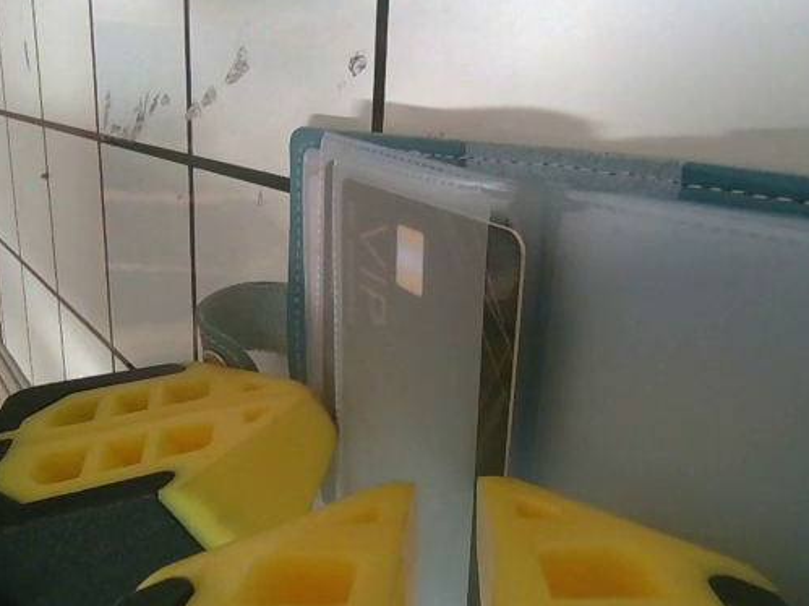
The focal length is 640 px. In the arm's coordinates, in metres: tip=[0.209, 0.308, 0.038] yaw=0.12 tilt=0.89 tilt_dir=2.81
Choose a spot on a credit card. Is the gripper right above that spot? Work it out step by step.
Credit card: at (410, 350)
Going straight down, the gripper lands at: (531, 475)
Gap right in the picture ≈ -0.024 m
Gap up in the picture ≈ 0.018 m
Picture right, in the arm's axes = (cos(yaw), sin(yaw)) = (cos(0.12), sin(0.12)) = (0.993, 0.120)
Picture up, in the arm's axes = (-sin(yaw), cos(yaw)) = (-0.120, 0.993)
Move = gap right * picture right + gap up * picture up = -0.024 * (0.993, 0.120) + 0.018 * (-0.120, 0.993) = (-0.026, 0.015) m
Goal = tip + move = (0.209, 0.308) + (-0.026, 0.015) = (0.183, 0.323) m
Distance to move = sqrt((-0.026)^2 + 0.015^2) = 0.030 m
Lined up (within 0.02 m)? 0.030 >= 0.02, so no
